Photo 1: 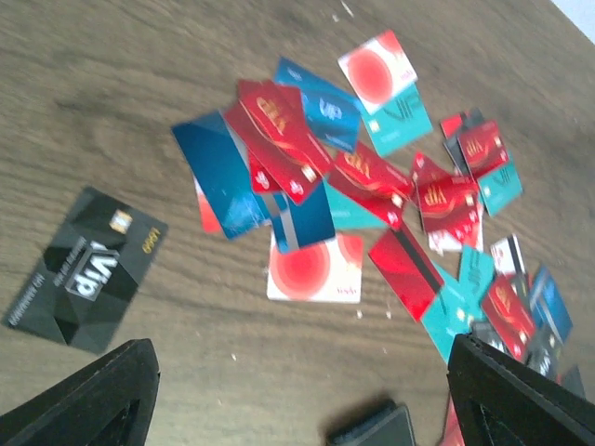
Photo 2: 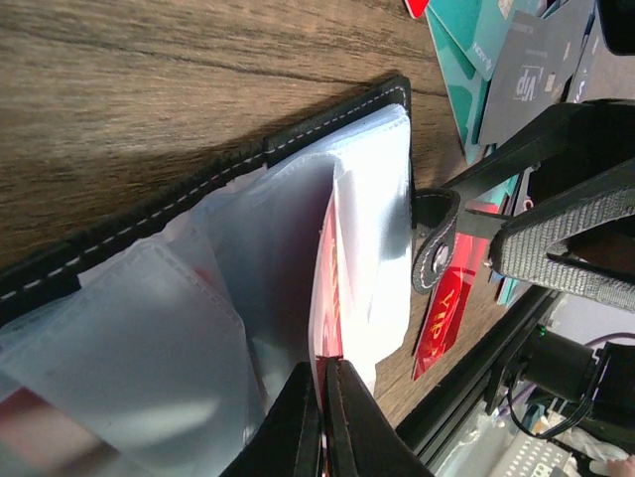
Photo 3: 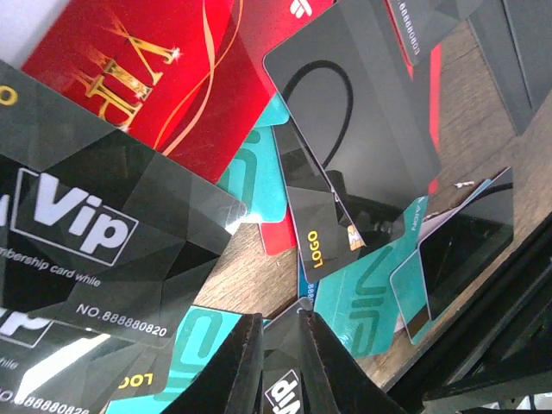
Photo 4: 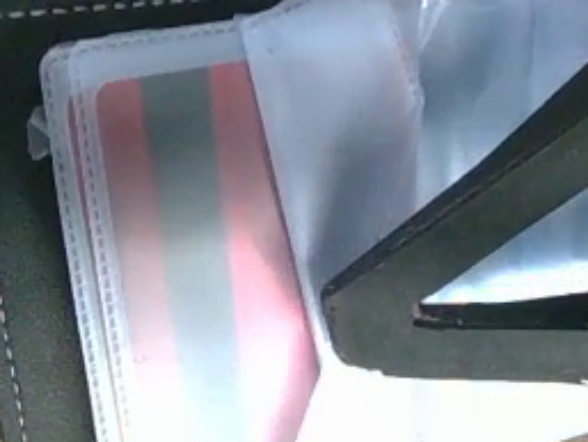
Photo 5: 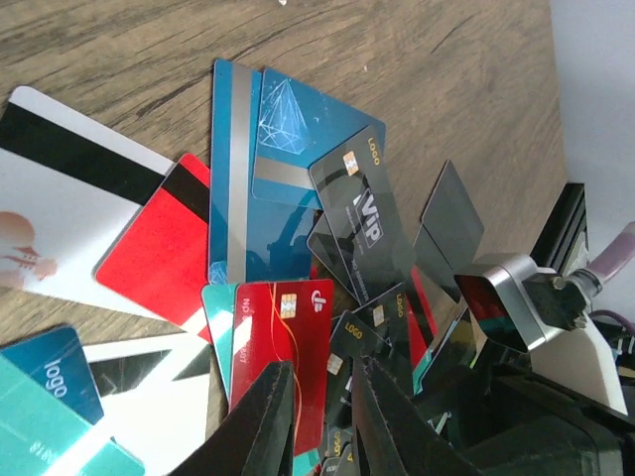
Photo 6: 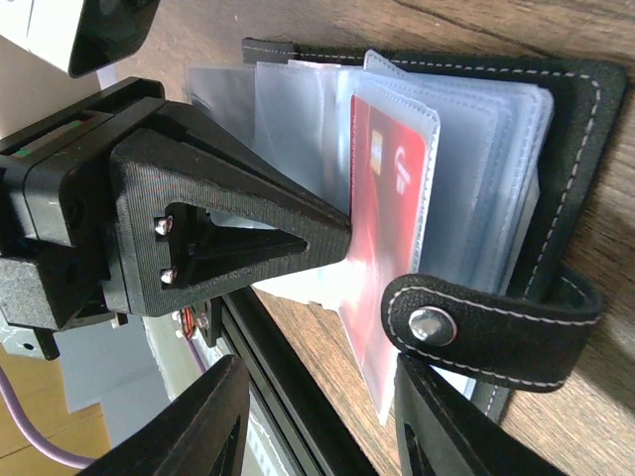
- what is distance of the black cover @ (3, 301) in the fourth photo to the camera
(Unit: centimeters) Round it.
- approx. 14cm
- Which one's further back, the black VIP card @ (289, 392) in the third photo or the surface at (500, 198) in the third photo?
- the surface at (500, 198) in the third photo
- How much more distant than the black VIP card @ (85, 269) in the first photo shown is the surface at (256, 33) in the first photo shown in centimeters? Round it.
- approx. 7cm
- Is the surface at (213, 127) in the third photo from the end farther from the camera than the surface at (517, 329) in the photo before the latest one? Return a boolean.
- false
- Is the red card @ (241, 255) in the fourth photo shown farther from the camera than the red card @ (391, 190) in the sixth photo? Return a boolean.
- true
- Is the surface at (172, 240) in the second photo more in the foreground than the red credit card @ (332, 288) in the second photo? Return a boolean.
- true
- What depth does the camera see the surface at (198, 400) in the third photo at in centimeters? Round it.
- approx. 5cm
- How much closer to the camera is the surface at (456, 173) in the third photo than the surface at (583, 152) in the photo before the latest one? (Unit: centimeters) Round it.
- 33cm
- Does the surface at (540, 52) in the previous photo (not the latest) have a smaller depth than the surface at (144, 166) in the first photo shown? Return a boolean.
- false
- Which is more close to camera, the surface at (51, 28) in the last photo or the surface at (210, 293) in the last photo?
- the surface at (51, 28) in the last photo
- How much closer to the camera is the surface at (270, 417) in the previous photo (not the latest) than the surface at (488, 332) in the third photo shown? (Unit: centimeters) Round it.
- 16cm
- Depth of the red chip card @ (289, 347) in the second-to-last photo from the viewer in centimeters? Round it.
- approx. 18cm
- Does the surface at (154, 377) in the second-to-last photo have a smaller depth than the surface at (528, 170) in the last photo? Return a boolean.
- false
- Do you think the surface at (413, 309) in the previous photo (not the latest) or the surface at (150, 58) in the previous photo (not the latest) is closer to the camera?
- the surface at (150, 58) in the previous photo (not the latest)
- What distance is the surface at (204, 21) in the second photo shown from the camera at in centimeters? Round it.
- approx. 7cm
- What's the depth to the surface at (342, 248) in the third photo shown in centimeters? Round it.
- approx. 14cm
